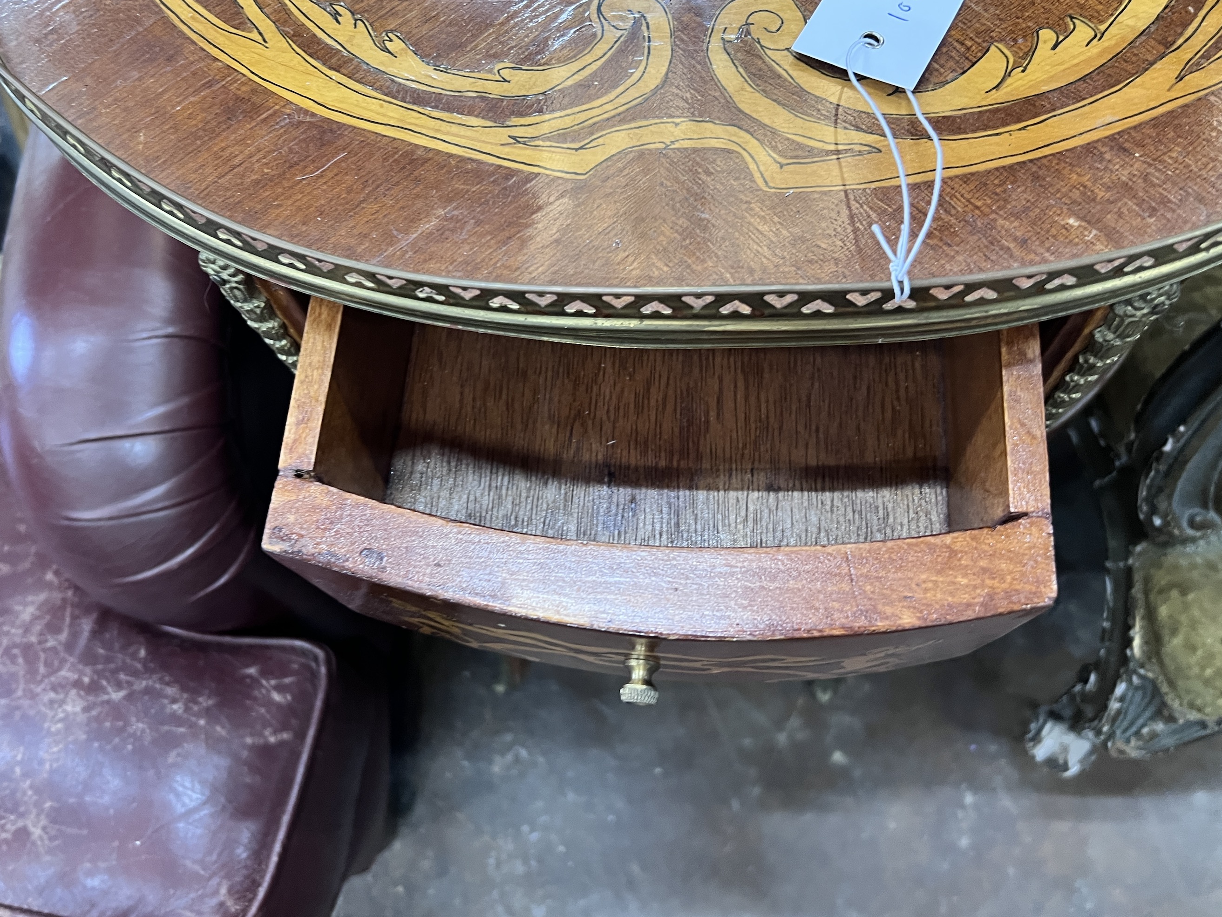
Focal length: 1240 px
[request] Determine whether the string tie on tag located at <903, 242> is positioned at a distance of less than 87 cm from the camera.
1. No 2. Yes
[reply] 2
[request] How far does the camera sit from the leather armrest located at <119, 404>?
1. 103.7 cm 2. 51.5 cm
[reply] 2
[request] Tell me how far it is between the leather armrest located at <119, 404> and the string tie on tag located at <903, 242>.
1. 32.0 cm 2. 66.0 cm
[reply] 1
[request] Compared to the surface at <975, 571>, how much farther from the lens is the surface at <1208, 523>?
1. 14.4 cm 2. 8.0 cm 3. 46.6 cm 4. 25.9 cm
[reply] 1
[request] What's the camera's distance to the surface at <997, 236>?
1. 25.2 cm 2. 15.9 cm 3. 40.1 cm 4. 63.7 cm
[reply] 3
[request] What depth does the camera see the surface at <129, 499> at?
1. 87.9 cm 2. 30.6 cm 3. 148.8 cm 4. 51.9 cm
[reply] 4
